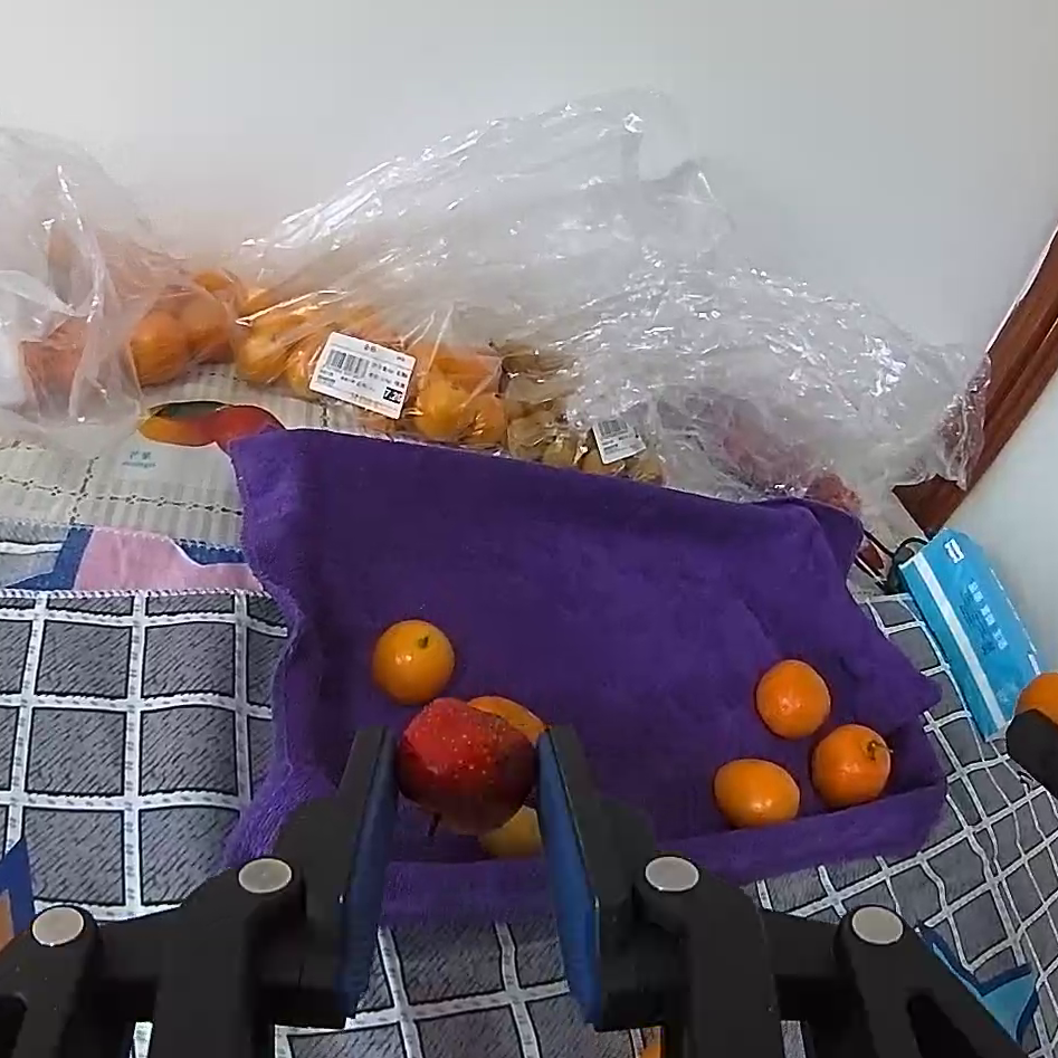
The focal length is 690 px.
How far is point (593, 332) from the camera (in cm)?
40.1
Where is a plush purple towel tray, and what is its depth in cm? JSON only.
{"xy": [588, 555], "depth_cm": 36.2}
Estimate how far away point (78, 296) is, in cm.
21.3
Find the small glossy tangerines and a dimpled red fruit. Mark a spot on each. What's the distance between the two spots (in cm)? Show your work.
Small glossy tangerines: at (793, 697), depth ≈ 30.5 cm
Dimpled red fruit: at (464, 764), depth ≈ 11.0 cm
Difference in the image plane ≈ 16.4 cm
Depth difference = 30.5 - 11.0 = 19.5 cm
Distance = √(difference in the image plane² + depth difference²) = √(16.4² + 19.5²) = 25.5 cm
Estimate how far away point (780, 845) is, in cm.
23.8
